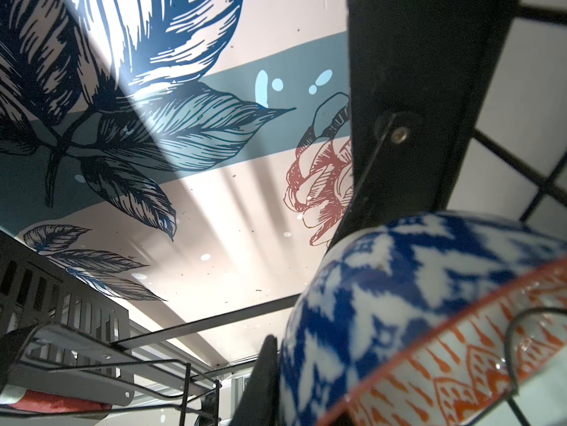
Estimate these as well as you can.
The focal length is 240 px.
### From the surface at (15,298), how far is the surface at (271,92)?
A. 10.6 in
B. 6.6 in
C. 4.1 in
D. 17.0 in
A

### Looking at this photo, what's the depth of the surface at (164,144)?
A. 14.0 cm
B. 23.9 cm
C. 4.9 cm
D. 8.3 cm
B

